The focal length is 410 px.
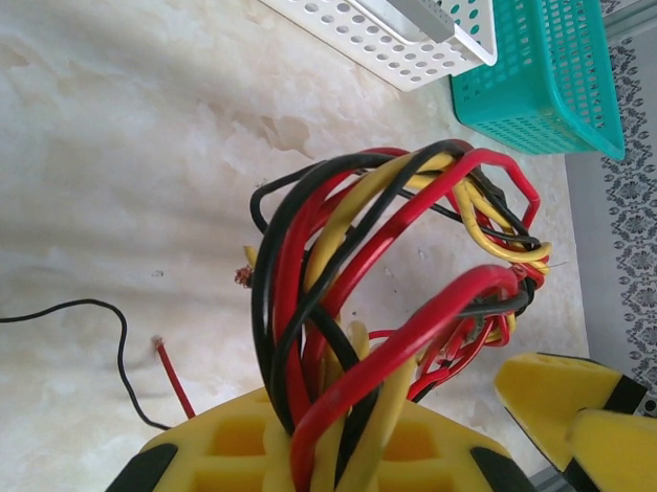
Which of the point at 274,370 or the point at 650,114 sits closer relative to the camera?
the point at 274,370

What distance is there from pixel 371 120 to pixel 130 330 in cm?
24.2

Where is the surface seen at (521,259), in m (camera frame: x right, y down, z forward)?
(0.056, 0.004, 0.119)

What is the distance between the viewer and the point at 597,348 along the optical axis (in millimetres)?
688

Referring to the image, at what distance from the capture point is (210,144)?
0.230 metres

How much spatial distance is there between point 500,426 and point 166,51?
42.6 centimetres

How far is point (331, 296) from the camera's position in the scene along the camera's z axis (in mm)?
67

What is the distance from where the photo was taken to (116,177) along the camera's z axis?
19.2 cm

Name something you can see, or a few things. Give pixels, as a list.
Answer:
- cables (391, 259)

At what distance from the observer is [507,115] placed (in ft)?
1.314

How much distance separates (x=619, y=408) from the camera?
20.2cm

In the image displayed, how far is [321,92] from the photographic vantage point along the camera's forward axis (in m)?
0.302

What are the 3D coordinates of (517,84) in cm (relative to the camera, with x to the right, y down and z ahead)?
(17.0, -14.6, 37.4)

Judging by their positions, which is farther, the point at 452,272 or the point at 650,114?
the point at 650,114

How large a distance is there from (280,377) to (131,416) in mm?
152

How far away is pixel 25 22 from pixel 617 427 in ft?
0.913

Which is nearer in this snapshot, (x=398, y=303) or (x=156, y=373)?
(x=156, y=373)

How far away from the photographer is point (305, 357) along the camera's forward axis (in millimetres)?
67
